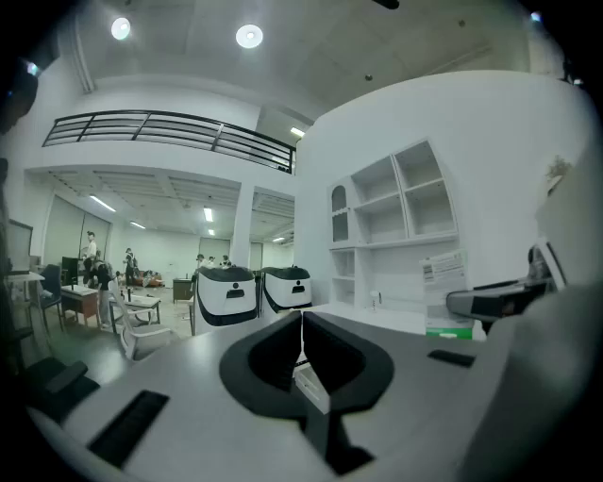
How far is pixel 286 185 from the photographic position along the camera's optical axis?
8.303 ft

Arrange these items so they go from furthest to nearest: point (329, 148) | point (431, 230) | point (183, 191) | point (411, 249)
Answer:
1. point (183, 191)
2. point (329, 148)
3. point (411, 249)
4. point (431, 230)

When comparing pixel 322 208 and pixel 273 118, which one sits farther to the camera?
pixel 273 118

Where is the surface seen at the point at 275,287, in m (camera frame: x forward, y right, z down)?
(1.483, -0.285, 0.500)

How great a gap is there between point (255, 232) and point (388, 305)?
4490 mm

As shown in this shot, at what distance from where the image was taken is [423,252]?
2.806 feet

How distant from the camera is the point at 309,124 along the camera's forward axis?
11.122ft

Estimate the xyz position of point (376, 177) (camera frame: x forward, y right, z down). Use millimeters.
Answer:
(1163, 696, -584)

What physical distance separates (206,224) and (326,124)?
4.443 meters

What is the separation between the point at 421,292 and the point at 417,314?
15.9cm

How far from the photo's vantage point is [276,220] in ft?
14.605

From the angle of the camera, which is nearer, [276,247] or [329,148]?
[329,148]

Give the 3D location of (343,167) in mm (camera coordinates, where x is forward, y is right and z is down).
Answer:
(1609, 524, -911)

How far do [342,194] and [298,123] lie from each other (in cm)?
413.6

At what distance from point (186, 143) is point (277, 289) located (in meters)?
2.842

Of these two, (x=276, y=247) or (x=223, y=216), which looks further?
(x=276, y=247)

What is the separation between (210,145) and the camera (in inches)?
79.48

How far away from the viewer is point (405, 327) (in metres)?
0.633

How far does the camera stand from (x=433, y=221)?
30.95 inches

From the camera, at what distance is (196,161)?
1.717m

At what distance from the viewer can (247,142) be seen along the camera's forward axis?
2.412 m

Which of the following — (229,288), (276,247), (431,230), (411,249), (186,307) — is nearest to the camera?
(431,230)

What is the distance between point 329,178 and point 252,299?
174.8cm
